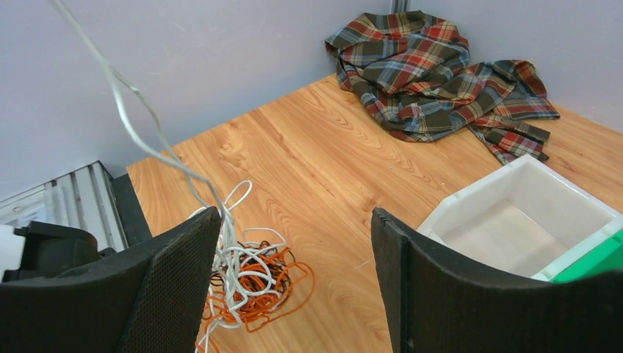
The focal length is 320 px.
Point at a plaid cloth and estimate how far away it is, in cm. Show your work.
Location: (429, 95)
Edges: (330, 52), (558, 116)
Size in the image = sqrt((558 - 330)^2 + (116 - 52)^2) = 237 px
Physical size: about 45.3 cm
Distance from the camera = focal length * physical size / size in the image = 320 * 45.3 / 237 = 61.2 cm
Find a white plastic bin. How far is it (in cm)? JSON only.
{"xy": [522, 220], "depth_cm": 41.8}
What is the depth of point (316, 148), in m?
0.55
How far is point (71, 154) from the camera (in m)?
0.54
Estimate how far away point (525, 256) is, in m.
0.39
